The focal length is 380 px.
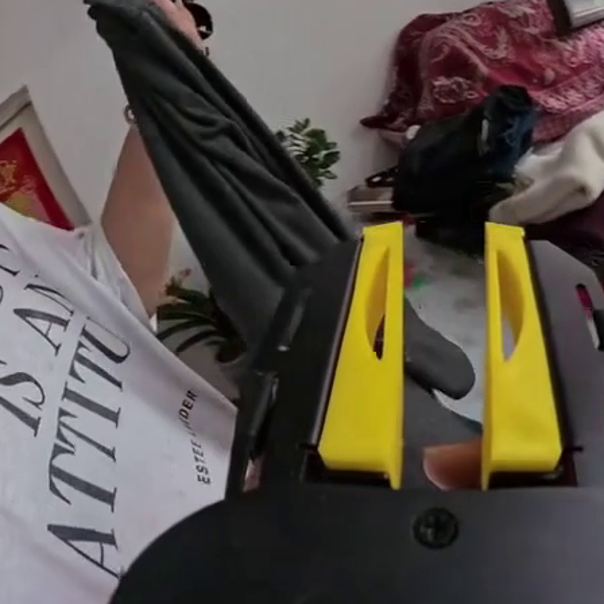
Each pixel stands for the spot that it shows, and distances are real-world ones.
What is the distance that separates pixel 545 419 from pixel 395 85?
167.6 centimetres

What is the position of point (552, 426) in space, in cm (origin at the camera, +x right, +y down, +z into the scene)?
(4.2, 2.4, 5.6)

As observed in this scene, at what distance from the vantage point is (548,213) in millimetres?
592

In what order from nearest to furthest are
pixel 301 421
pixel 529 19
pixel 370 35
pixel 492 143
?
pixel 301 421, pixel 492 143, pixel 529 19, pixel 370 35

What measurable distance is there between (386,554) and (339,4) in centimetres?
178.8

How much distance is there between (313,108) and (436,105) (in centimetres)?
53.3

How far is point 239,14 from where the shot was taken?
4.218ft

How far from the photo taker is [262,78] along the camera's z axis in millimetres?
1403

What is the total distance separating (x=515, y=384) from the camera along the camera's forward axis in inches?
2.51

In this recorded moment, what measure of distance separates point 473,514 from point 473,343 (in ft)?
2.188

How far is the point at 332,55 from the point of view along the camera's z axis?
4.548 feet

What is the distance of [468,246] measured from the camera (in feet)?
2.783

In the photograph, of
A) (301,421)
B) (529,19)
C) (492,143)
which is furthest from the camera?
(529,19)

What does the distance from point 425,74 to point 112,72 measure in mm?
1273

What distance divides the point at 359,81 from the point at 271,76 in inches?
14.91

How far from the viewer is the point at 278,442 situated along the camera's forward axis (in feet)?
0.232

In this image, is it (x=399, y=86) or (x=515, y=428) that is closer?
(x=515, y=428)

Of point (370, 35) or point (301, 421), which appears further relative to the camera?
point (370, 35)

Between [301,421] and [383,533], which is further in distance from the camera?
[301,421]

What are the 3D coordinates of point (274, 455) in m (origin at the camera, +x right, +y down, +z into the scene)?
(-0.006, 0.028, 0.069)

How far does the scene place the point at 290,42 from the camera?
1352 mm

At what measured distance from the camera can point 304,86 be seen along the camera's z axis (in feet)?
4.683

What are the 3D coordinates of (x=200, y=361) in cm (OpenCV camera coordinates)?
(-46.3, 27.1, 172.7)
